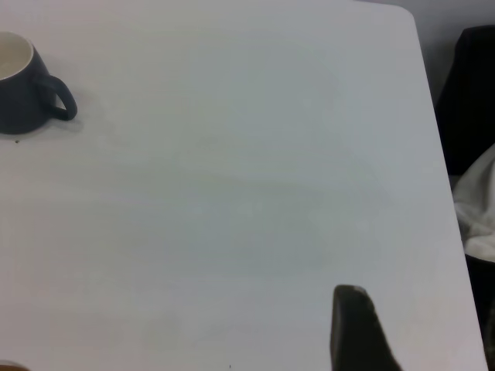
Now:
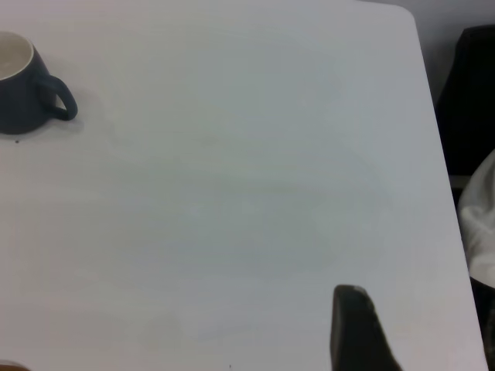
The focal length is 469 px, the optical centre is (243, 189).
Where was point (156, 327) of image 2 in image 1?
[155, 327]
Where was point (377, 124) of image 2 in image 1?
[377, 125]
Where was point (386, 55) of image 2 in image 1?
[385, 55]
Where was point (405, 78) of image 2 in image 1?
[405, 78]
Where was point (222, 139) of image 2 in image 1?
[221, 139]
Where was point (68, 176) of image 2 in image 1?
[67, 176]
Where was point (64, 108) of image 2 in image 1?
[64, 108]
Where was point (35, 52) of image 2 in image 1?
[35, 53]
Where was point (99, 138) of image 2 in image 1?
[98, 138]
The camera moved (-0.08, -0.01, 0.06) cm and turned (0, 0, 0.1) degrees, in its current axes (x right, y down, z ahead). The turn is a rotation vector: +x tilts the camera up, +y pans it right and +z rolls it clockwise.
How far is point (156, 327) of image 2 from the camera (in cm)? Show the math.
Match in image 1: (155, 327)
Lens distortion: small
Corrected for the turn = (155, 327) rotated by (0, 0, -0.1) degrees = (155, 327)
Parallax in x = 155 - 156 = -1 px, too small to triangulate
Depth ≈ 46.4 cm
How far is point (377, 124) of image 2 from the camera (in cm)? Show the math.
Match in image 1: (377, 125)
Lens distortion: small
Corrected for the turn = (377, 125) rotated by (0, 0, -0.1) degrees = (377, 125)
Parallax in y = 125 - 124 = 1 px, too small to triangulate
Depth ≈ 62.7 cm
